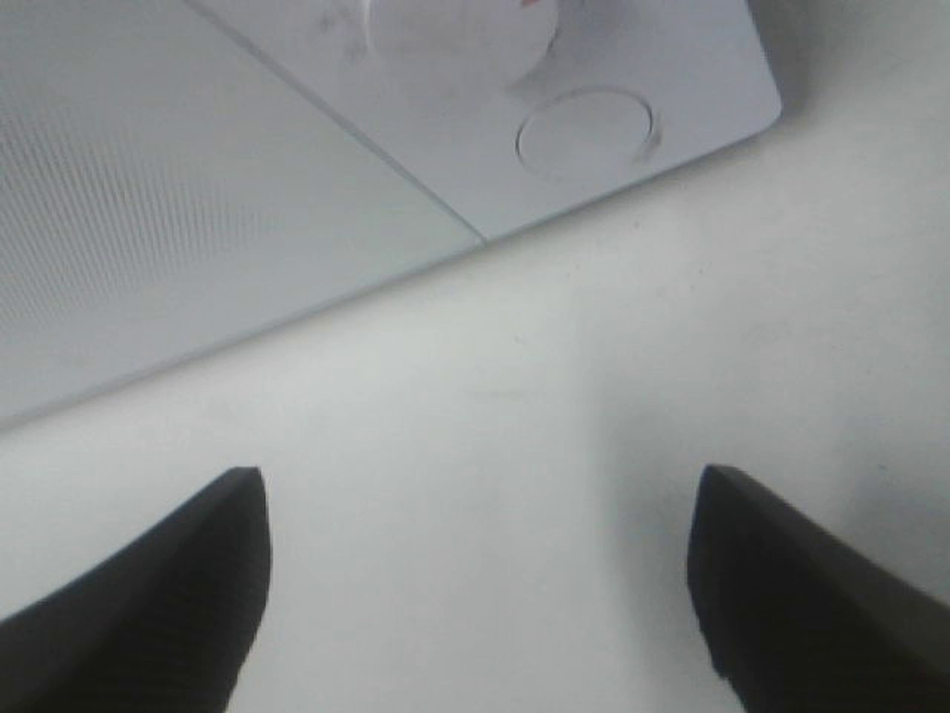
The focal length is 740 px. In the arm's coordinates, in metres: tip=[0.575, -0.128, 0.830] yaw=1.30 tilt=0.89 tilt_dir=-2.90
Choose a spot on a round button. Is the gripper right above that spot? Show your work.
Round button: at (584, 125)
Spot straight below the gripper: (650, 560)
Offset right in the image: about 0.010 m (measured parallel to the ground, though from here the point appears left of the landing spot)
Offset up in the image: about 0.099 m
Image right, in the arm's axes = (cos(yaw), sin(yaw)) = (cos(1.30), sin(1.30)) = (0.267, 0.964)
Image up, in the arm's axes = (-sin(yaw), cos(yaw)) = (-0.964, 0.267)
Move = offset right * image right + offset up * image up = 0.010 * (0.267, 0.964) + 0.099 * (-0.964, 0.267) = (-0.093, 0.036) m
New position = tip + move = (0.575, -0.128) + (-0.093, 0.036) = (0.482, -0.092) m
Length of the move = sqrt((-0.093)^2 + 0.036^2) = 0.100 m
Lined up (within 0.02 m)? 0.100 >= 0.02, so no
